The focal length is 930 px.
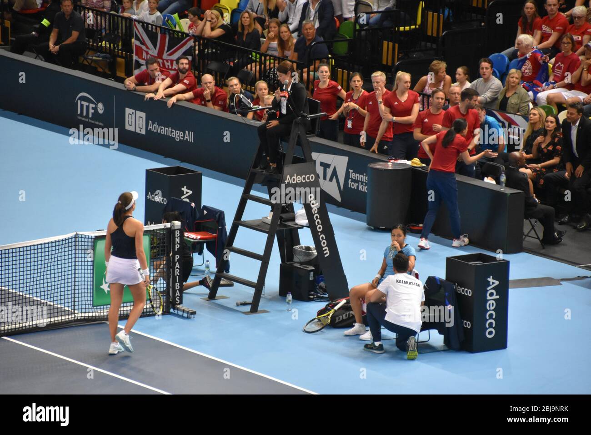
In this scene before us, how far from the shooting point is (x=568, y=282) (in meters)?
12.2

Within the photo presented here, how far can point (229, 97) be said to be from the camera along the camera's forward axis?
17.0m

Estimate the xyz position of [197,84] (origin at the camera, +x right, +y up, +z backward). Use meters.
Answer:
(-2.15, 2.92, -20.56)

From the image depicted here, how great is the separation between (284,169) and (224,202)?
196 inches

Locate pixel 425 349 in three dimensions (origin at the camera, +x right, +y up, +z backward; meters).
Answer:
(1.39, -1.42, -10.02)

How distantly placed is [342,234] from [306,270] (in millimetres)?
2808

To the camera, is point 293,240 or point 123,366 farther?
point 293,240

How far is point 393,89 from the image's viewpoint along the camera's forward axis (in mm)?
15086

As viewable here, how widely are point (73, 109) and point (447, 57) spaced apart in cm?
808

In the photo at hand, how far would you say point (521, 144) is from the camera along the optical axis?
15.0m

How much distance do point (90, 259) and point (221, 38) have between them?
10.7 m

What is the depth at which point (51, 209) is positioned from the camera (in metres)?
15.1

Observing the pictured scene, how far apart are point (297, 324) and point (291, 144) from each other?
210 cm

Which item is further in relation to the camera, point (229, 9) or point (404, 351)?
point (229, 9)

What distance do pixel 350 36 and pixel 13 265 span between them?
420 inches

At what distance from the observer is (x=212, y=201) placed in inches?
618

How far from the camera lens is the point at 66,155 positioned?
18.5 metres

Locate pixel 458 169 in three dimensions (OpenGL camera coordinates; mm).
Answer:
(2526, 736, -14477)

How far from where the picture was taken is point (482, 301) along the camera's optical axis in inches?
386
